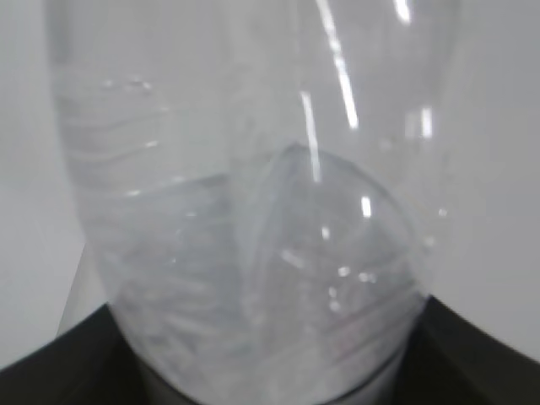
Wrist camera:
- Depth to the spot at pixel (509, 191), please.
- Around 13.1 in
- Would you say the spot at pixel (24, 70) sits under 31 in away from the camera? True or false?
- True
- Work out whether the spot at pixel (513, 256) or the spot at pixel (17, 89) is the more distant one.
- The spot at pixel (17, 89)
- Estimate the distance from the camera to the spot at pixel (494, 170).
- Around 13.3 in
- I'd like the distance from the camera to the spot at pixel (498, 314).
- Around 12.9 in
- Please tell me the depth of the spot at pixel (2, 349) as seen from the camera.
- Around 14.7 in
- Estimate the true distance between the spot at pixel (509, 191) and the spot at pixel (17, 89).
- Around 17.5 in
